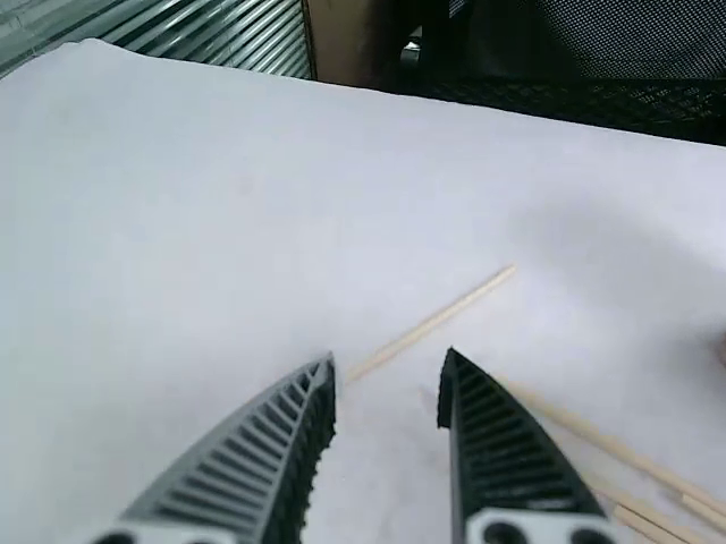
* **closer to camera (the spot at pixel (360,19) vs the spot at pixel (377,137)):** spot at pixel (377,137)
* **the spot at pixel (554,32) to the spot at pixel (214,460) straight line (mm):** 645
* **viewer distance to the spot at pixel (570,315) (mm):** 263
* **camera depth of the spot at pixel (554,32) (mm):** 600
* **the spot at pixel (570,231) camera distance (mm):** 301
